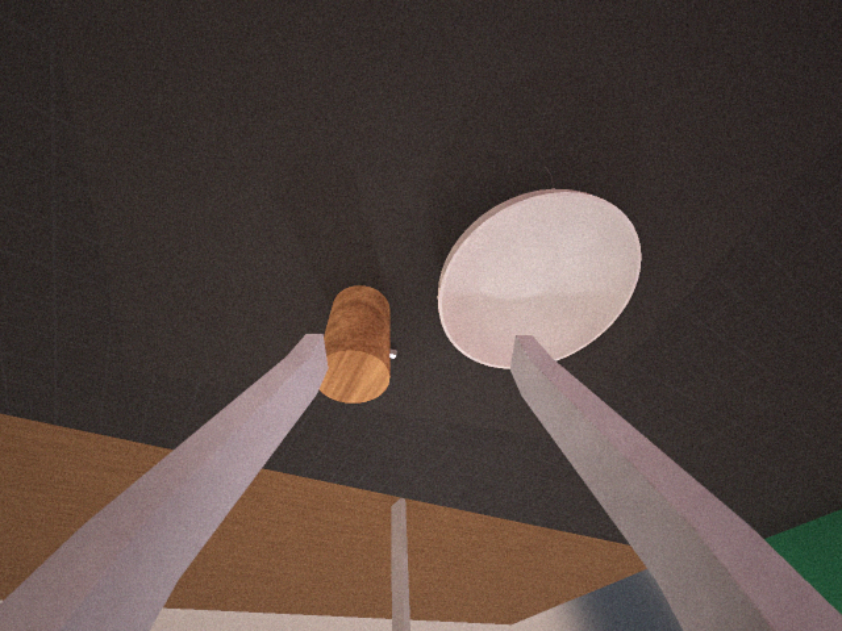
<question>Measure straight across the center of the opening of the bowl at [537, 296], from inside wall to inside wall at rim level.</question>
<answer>14.9 centimeters.</answer>
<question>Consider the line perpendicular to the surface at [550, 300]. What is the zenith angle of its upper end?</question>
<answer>26 deg.</answer>
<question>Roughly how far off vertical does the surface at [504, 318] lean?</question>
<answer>63 deg.</answer>
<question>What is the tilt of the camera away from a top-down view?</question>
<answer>35 deg.</answer>
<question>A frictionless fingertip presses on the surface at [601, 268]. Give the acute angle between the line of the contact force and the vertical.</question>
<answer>45 deg.</answer>
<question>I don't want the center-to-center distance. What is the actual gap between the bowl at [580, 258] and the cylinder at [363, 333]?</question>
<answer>4.4 centimeters.</answer>
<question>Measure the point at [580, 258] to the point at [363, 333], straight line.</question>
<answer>19.3 centimeters.</answer>
